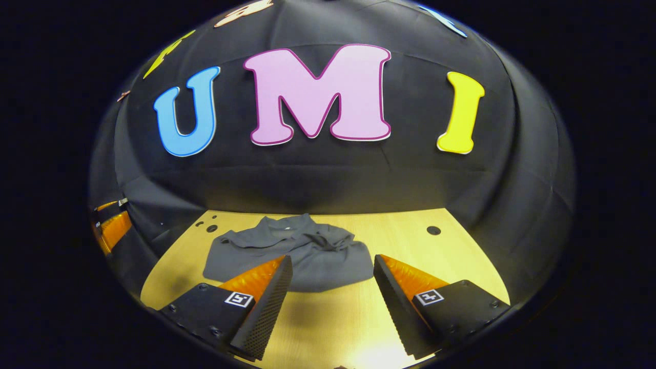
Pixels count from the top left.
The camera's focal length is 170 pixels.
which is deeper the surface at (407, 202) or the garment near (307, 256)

The surface at (407, 202) is the farther one.

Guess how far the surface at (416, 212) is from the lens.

Close to 59.0 cm.

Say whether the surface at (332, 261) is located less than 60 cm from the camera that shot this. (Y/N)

Y

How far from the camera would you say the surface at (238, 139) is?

Maybe 39.4 cm.

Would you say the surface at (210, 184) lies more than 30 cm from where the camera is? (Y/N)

Y

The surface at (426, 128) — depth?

About 37.6 cm from the camera.

